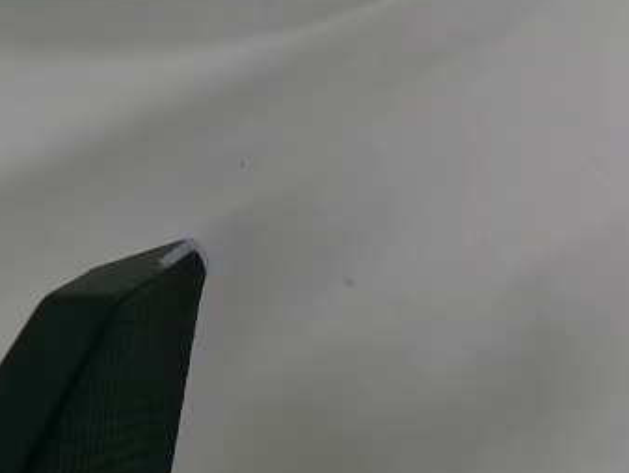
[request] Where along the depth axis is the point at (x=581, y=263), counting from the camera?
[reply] 0.133 metres.
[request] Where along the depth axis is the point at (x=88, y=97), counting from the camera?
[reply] 0.135 metres.
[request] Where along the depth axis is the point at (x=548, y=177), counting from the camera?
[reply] 0.137 metres.
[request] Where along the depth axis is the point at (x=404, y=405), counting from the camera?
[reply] 0.127 metres.
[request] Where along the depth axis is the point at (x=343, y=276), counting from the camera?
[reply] 0.131 metres.
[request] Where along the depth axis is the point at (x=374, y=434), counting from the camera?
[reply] 0.124 metres.
